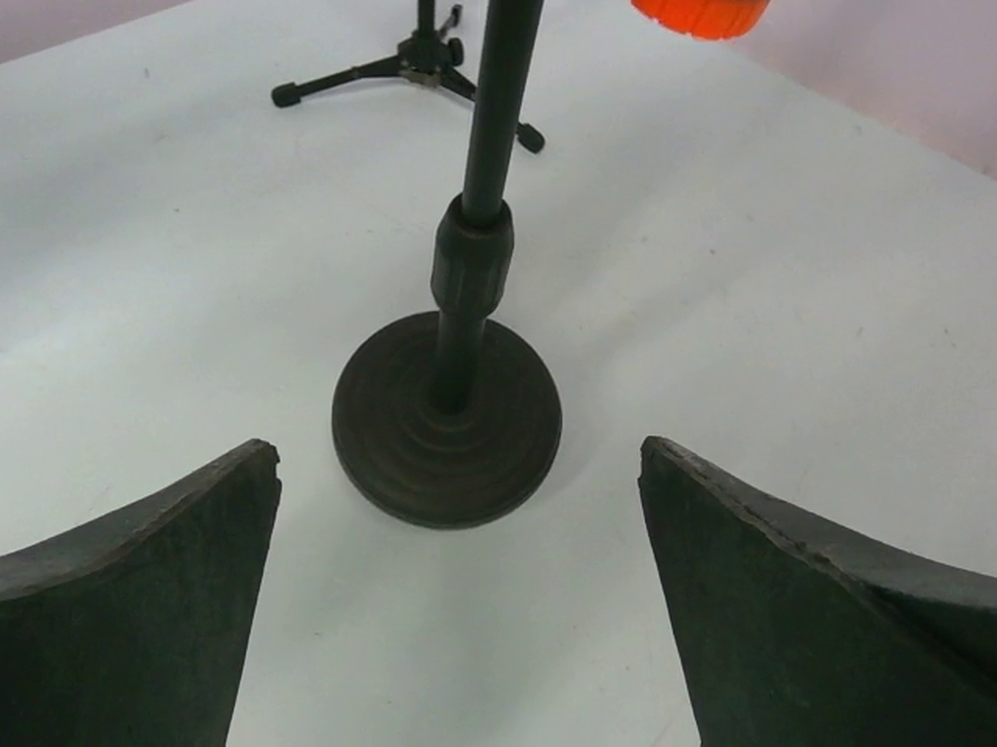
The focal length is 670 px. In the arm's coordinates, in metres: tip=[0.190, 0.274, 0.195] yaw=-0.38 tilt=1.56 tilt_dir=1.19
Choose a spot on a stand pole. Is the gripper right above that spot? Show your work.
Stand pole: at (489, 108)
Spot straight below the gripper: (452, 674)
Offset right in the picture ≈ 0.007 m
Offset up in the picture ≈ 0.086 m
Picture right, in the arm's axes = (cos(yaw), sin(yaw)) = (cos(-0.38), sin(-0.38)) = (0.929, -0.371)
Picture up, in the arm's axes = (-sin(yaw), cos(yaw)) = (0.371, 0.929)
Move = offset right × picture right + offset up × picture up = 0.007 × (0.929, -0.371) + 0.086 × (0.371, 0.929) = (0.038, 0.077) m
Goal = tip + move = (0.190, 0.274) + (0.038, 0.077) = (0.228, 0.351) m
Length of the move = √(0.038² + 0.077²) = 0.086 m
Lined up (within 0.02 m)? 0.086 ≥ 0.02, so no
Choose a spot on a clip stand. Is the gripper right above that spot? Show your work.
Clip stand: at (447, 400)
Spot straight below the gripper: (452, 674)
Offset right in the picture ≈ -0.005 m
Offset up in the picture ≈ 0.100 m
Picture right, in the arm's axes = (cos(yaw), sin(yaw)) = (cos(-0.38), sin(-0.38)) = (0.929, -0.371)
Picture up, in the arm's axes = (-sin(yaw), cos(yaw)) = (0.371, 0.929)
Move = offset right × picture right + offset up × picture up = -0.005 × (0.929, -0.371) + 0.100 × (0.371, 0.929) = (0.032, 0.095) m
Goal = tip + move = (0.190, 0.274) + (0.032, 0.095) = (0.222, 0.369) m
Length of the move = √(0.032² + 0.095²) = 0.100 m
Lined up (within 0.02 m)? 0.100 ≥ 0.02, so no
